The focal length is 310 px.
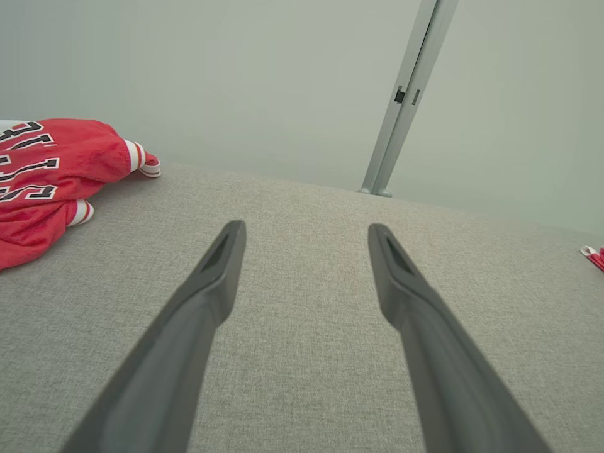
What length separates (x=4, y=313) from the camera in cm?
18.9

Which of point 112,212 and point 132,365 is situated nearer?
point 132,365

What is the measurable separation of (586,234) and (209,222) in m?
0.592

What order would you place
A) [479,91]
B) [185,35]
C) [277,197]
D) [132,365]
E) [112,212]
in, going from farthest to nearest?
[479,91] > [185,35] > [277,197] > [112,212] > [132,365]

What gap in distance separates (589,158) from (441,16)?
0.510m

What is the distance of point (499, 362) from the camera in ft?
0.796

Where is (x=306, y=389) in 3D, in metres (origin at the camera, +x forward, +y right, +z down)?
(0.196, 0.003, 0.103)

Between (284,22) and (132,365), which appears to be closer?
(132,365)

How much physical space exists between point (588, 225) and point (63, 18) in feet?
4.164

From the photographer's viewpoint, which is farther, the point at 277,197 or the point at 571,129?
the point at 571,129

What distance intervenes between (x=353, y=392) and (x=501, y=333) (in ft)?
0.512

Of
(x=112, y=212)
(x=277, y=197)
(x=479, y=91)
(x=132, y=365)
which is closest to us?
(x=132, y=365)

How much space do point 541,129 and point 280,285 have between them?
751 millimetres

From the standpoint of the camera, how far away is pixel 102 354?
0.185 m

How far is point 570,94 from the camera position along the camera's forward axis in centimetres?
63.0

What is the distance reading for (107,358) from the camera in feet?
0.601

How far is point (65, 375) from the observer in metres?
0.171

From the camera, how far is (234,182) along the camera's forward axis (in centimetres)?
40.2

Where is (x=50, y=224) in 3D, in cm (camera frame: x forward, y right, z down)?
(23.3, -19.9, -0.2)

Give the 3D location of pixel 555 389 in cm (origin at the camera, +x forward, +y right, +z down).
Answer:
(23.1, 19.4, 12.5)

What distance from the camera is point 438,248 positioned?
35.6 centimetres

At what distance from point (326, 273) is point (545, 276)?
27.3 cm

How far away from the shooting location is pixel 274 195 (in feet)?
1.275
